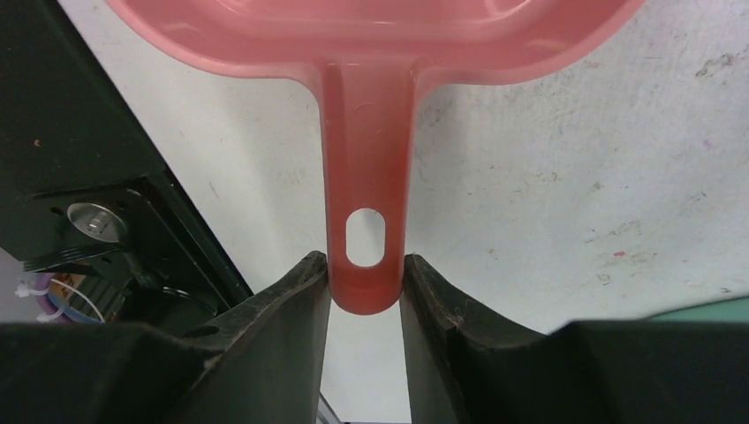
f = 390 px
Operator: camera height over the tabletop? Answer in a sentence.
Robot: It's 139 mm up.
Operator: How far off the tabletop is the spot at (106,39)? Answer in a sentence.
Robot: Its height is 0 mm.
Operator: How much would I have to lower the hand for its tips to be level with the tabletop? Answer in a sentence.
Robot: The tips are 44 mm up.
